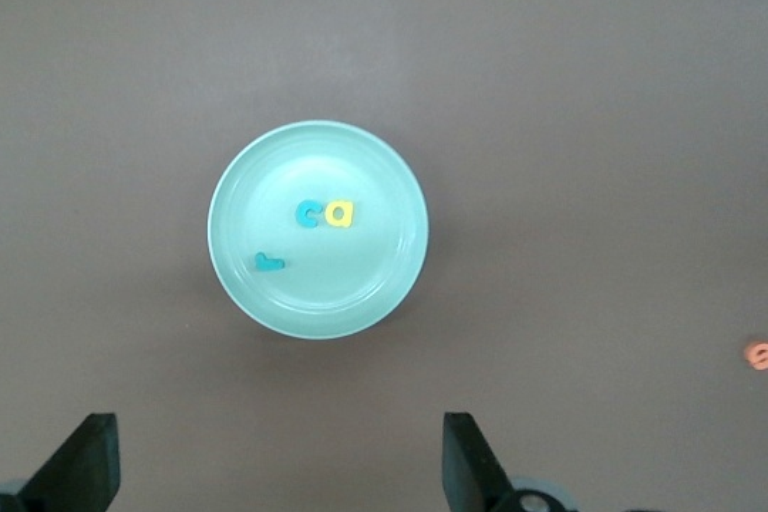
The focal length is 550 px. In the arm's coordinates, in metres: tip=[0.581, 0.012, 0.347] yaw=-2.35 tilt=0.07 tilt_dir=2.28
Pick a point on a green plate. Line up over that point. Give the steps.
Green plate: pixel (320, 225)
Spot straight below the gripper: (308, 226)
Gap right in the picture: about 0.011 m
Gap up in the picture: about 0.000 m
Picture right, in the arm's axes = (cos(yaw), sin(yaw)) = (cos(-2.35), sin(-2.35)) = (-0.703, -0.711)
Picture up, in the arm's axes = (-sin(yaw), cos(yaw)) = (0.711, -0.703)
Move = gap right * picture right + gap up * picture up = 0.011 * (-0.703, -0.711) + 0.000 * (0.711, -0.703) = (-0.008, -0.008) m
Target = tip + move = (0.581, 0.012) + (-0.008, -0.008) = (0.573, 0.004) m
Length of the move = sqrt((-0.008)^2 + (-0.008)^2) = 0.011 m
Lined up already (within 0.02 m)? 0.011 < 0.02, so yes
